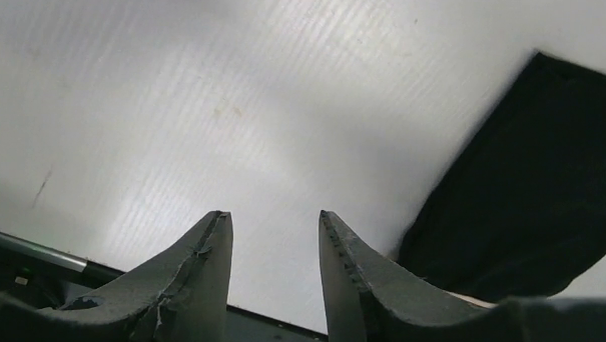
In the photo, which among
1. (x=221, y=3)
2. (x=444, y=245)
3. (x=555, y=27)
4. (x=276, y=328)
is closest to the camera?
(x=221, y=3)

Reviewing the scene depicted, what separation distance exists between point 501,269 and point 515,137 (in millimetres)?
125

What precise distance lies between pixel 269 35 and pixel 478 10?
0.115 metres

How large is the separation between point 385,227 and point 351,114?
100 millimetres

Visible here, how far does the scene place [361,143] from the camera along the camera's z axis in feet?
0.891

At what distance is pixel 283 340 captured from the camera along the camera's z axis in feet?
1.244

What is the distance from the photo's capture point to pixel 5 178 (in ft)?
0.797

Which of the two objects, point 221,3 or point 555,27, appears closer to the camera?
point 221,3

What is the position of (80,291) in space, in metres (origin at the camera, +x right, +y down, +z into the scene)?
(-0.156, 0.085, 0.295)

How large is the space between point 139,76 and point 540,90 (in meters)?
0.232

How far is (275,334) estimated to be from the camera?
37.3 cm

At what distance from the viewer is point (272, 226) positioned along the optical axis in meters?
0.299

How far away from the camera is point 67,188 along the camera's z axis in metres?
0.253

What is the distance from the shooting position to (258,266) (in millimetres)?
320

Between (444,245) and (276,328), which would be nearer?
(444,245)

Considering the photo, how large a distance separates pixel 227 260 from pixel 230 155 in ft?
0.423

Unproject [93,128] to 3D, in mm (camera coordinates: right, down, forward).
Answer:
(-117, -24, 235)

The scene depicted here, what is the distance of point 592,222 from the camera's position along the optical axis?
34.6 cm

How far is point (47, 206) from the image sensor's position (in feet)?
0.845

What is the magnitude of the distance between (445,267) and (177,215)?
207 millimetres

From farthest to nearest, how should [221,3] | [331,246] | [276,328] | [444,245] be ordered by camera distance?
[276,328]
[444,245]
[221,3]
[331,246]

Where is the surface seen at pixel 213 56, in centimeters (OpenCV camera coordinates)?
(-4.7, -6.0, 22.6)
